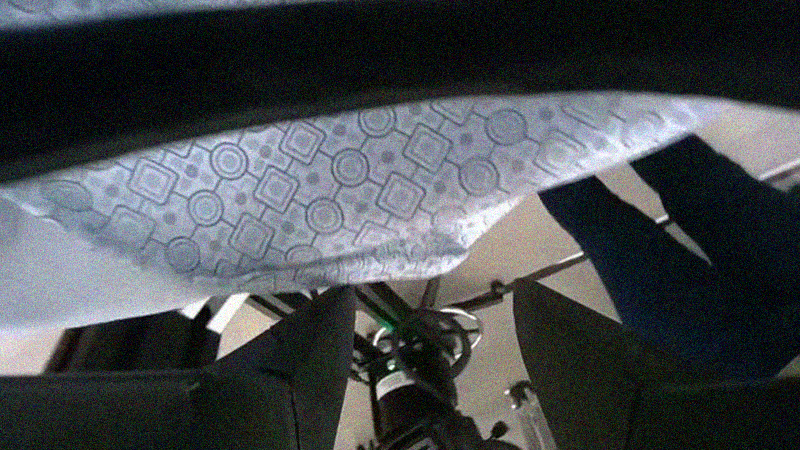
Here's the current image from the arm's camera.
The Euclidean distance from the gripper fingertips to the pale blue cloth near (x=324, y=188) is 4.5 centimetres.
